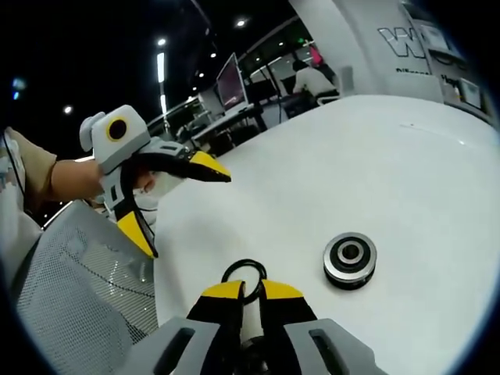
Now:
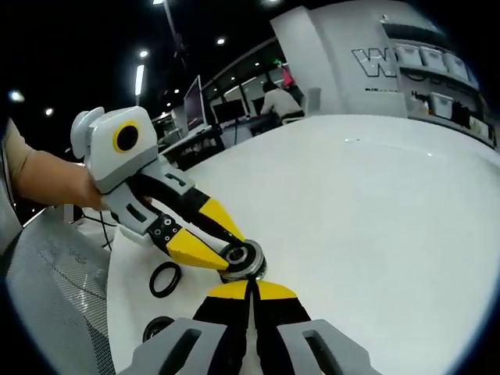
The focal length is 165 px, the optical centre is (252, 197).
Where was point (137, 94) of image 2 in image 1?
[160, 81]
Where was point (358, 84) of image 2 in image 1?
[388, 64]
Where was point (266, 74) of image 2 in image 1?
[292, 53]
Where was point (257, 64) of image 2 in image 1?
[281, 44]
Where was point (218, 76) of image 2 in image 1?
[242, 57]
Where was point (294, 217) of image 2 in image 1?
[383, 205]
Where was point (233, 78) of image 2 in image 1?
[258, 59]
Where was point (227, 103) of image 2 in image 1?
[255, 84]
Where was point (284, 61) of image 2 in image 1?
[310, 39]
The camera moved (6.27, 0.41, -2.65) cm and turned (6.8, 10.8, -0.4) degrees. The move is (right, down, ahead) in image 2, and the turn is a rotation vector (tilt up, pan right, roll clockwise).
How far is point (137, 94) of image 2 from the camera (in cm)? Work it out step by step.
Same point in image 1: (160, 81)
Lens distortion: too large to triangulate
Depth by eye ≈ 221.4 cm
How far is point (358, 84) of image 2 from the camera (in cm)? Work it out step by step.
Same point in image 1: (388, 64)
Lens distortion: too large to triangulate
Depth by eye ≈ 141.3 cm
